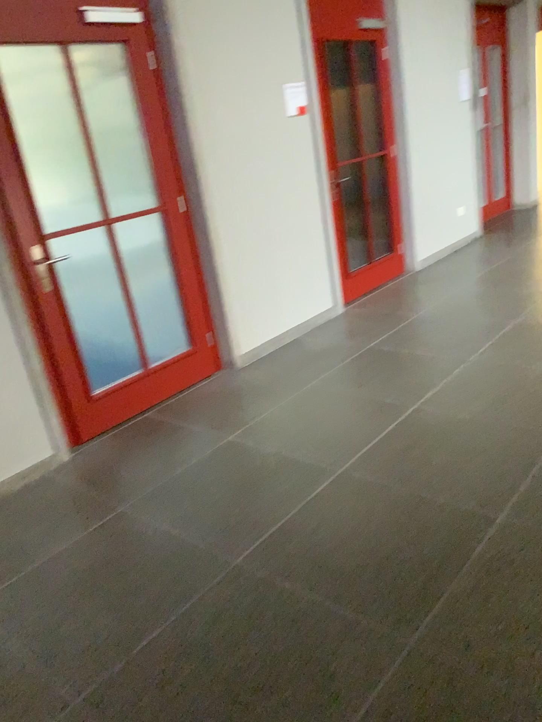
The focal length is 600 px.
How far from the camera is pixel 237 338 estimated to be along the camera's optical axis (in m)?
4.03

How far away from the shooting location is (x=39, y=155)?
2924 millimetres

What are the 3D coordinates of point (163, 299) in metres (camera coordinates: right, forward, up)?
(-0.65, 3.68, 0.33)

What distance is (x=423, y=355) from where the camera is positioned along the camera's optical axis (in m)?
3.72

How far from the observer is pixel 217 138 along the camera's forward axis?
12.2 feet

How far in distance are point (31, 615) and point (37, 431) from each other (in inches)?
43.8

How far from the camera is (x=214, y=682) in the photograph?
1686mm

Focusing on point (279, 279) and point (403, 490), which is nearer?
point (403, 490)

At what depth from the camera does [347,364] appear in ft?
12.4

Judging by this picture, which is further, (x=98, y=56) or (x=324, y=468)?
(x=98, y=56)

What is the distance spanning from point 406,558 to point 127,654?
96 centimetres

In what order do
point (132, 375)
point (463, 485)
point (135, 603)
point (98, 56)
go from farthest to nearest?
point (132, 375) → point (98, 56) → point (463, 485) → point (135, 603)

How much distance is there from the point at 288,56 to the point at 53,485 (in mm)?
3187

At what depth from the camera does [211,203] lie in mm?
3756

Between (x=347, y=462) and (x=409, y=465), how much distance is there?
28 cm

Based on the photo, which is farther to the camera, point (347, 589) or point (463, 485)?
point (463, 485)

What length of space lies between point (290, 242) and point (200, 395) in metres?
1.41

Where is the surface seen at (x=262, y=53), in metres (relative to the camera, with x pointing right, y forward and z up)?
(-0.05, 3.93, 1.97)

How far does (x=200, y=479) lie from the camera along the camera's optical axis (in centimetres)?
275

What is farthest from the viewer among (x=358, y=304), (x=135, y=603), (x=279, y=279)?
(x=358, y=304)

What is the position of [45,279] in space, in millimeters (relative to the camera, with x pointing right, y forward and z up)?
(-1116, 2977, 368)

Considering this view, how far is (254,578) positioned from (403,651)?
1.91 ft

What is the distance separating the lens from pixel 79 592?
2.14 metres
